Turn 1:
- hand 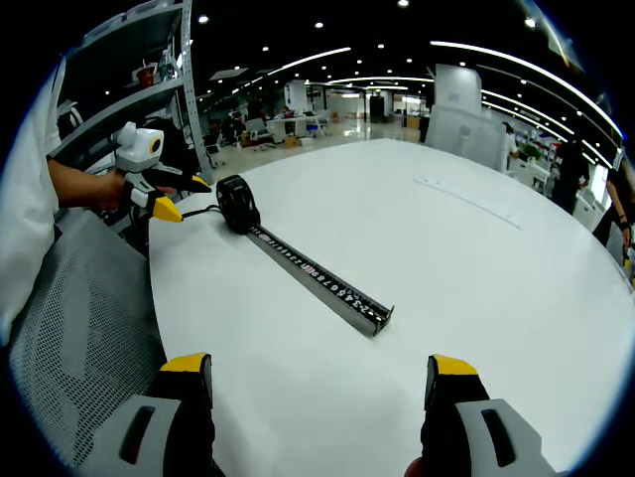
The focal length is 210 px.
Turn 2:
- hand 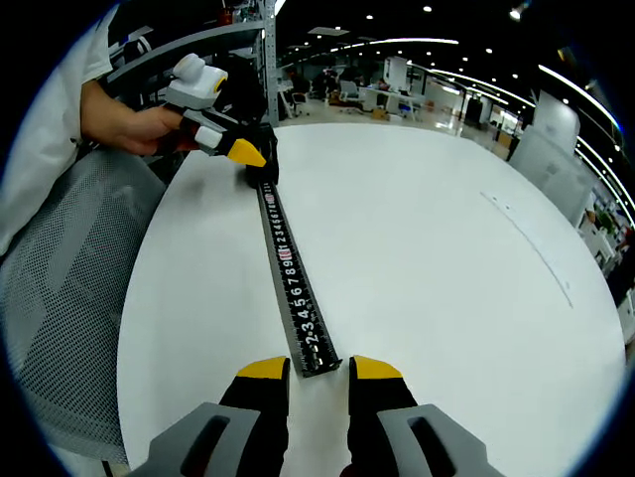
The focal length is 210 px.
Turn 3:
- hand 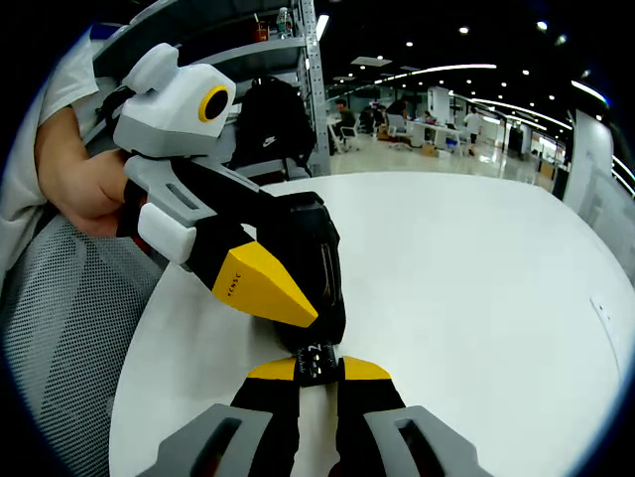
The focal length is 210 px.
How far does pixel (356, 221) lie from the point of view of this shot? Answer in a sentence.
Measured from the camera, pixel (356, 221) is 298 mm away.
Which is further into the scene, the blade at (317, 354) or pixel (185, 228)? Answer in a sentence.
In this photo, of the blade at (317, 354) and pixel (185, 228), the more distant one is the blade at (317, 354).
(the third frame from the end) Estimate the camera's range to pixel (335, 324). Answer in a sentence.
The camera's distance to pixel (335, 324) comes out to 179 mm.
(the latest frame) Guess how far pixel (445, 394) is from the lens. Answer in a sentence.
The camera depth at pixel (445, 394) is 100 mm.
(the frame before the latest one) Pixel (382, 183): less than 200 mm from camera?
No
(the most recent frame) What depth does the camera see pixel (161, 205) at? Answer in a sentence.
From the lens, pixel (161, 205) is about 69 mm away.
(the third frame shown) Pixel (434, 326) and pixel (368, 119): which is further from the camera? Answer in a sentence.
Between pixel (434, 326) and pixel (368, 119), the one lying at greater depth is pixel (368, 119).
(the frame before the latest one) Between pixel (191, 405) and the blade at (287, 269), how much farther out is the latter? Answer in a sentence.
The depth of the blade at (287, 269) minus the depth of pixel (191, 405) comes out to 78 mm.
